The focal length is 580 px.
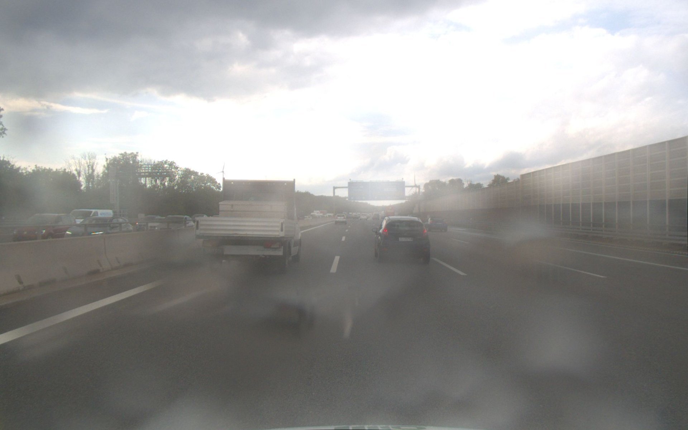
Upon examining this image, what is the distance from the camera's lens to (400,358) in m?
6.22

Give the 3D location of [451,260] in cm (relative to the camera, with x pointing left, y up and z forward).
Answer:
(-355, -162, 2017)

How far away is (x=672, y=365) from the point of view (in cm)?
617

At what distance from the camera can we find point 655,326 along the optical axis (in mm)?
8389

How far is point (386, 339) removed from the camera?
7.16m

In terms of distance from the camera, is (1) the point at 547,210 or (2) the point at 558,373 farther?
(1) the point at 547,210

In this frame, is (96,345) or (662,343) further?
(662,343)

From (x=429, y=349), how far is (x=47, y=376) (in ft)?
13.0

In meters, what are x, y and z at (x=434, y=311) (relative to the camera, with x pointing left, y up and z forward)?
(-1.37, -1.54, 9.34)

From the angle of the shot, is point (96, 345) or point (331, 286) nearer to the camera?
point (96, 345)

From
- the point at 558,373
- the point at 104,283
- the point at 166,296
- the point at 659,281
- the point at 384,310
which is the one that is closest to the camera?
the point at 558,373

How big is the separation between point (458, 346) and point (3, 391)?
468 centimetres

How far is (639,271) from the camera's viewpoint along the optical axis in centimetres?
1706

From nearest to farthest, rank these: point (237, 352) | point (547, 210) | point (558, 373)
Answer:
point (558, 373) → point (237, 352) → point (547, 210)

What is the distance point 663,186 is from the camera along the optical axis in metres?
32.0

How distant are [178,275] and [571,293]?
29.5 ft

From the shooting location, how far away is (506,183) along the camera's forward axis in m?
75.2

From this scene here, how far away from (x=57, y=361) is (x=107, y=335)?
131 cm

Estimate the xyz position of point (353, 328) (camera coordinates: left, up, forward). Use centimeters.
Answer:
(-5, -152, 786)

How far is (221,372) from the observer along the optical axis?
5.64 meters

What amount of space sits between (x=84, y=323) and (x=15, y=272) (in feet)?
9.92

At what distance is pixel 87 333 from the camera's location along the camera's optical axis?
284 inches

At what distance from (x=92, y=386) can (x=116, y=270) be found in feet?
31.5
